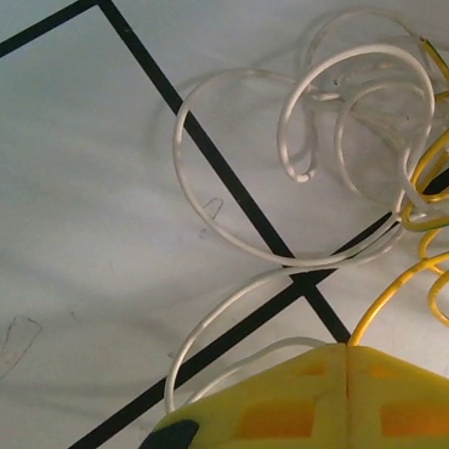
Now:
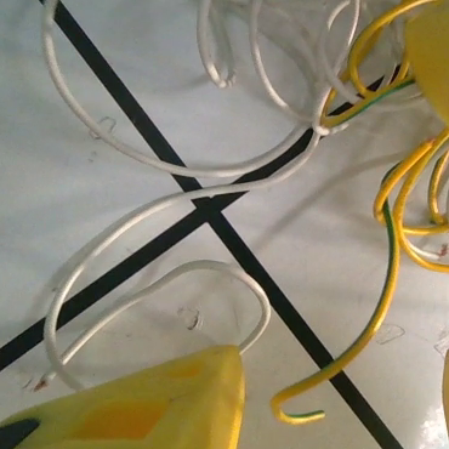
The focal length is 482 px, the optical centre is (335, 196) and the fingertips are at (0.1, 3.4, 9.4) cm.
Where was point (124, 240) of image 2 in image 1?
[230, 312]
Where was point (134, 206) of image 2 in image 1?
[238, 282]
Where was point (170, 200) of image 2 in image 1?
[270, 276]
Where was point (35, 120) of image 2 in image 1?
[160, 210]
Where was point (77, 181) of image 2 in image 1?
[190, 261]
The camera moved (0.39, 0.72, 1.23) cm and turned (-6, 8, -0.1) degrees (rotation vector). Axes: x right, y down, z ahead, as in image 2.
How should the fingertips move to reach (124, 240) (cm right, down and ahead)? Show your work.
Match in image 1: (230, 312)
Lens distortion: small
With the camera's turn undone = (230, 312) rotated by (6, -8, 0.1) degrees = (159, 263)
Shift in x = 159 - 124 = 35 px
Pixels from centre = 159 - 335 = -176 px
Depth = (focal length × move right - pixels from centre × move ahead) / shift = (482 × 0.39 - (-176) × 1.23) / 35 = (187.98 - (-216.48)) / 35 = 404.46 / 35 = 11.6 cm
Right of the camera = (x - centre x) × depth / focal length = (124 - 335) × 11.6 / 482 = -5.1 cm
Down from the camera = (y - centre y) × depth / focal length = (240 - 196) × 11.6 / 482 = 1.1 cm
From the fingertips = (right, down, depth) - fingertips = (-5.1, 1.1, 11.6) - (0.1, 3.4, 9.4) = (-5.2, -2.3, 2.2) cm
Is that point where the fingertips would close? no
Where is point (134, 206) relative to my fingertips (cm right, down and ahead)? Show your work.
Match in image 1: (238, 282)
Lens distortion: small, but there's too little parallax to triangulate reliably
Depth ≈ 11.0 cm
Right of the camera = (x - centre x) × depth / focal length = (134 - 335) × 11.0 / 482 = -4.6 cm
Down from the camera = (y - centre y) × depth / focal length = (206 - 196) × 11.0 / 482 = 0.2 cm
From the fingertips = (right, down, depth) - fingertips = (-4.6, 0.2, 11.0) - (0.1, 3.4, 9.4) = (-4.7, -3.2, 1.6) cm
Is that point where the fingertips would close? no
